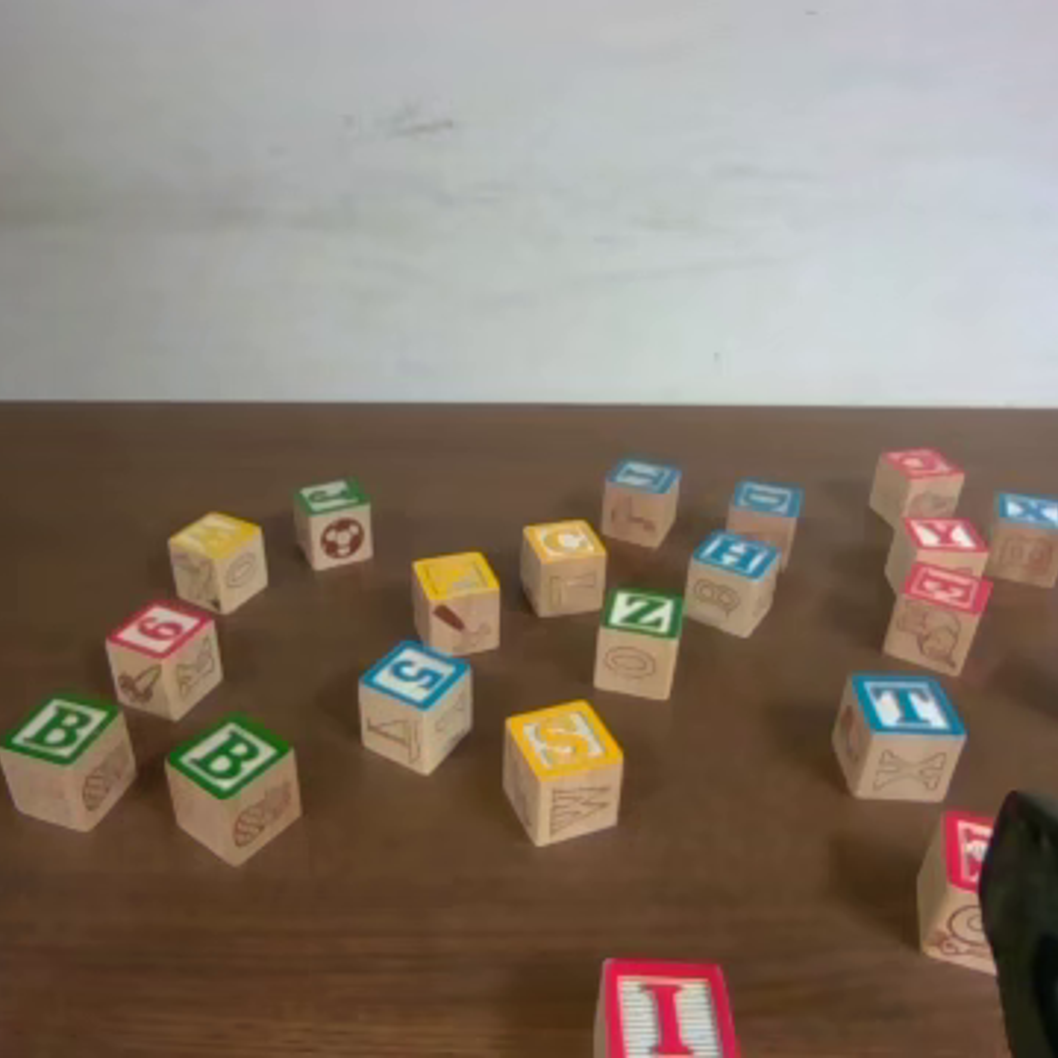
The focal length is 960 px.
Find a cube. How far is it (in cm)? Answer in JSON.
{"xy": [63, 753], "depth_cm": 30.4}
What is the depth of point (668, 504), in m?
0.462
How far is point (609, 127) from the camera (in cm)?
53.3
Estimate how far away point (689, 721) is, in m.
0.361
